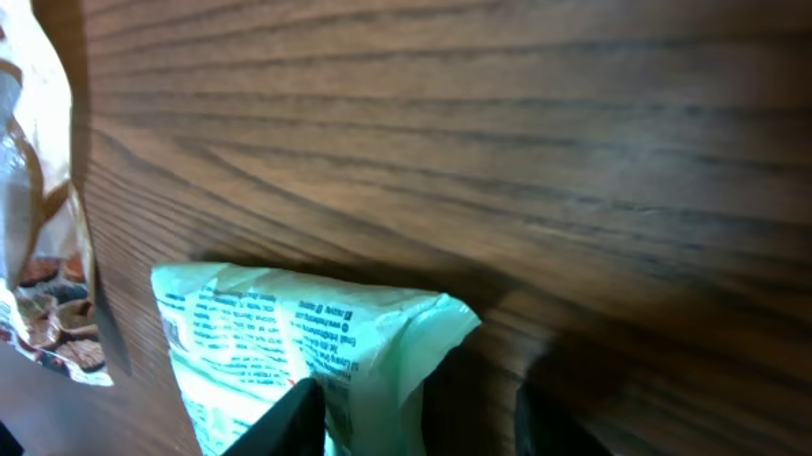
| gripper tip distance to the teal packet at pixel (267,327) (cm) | 4 |
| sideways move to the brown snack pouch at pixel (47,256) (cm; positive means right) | -17 |
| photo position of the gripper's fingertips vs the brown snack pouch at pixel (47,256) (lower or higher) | lower |
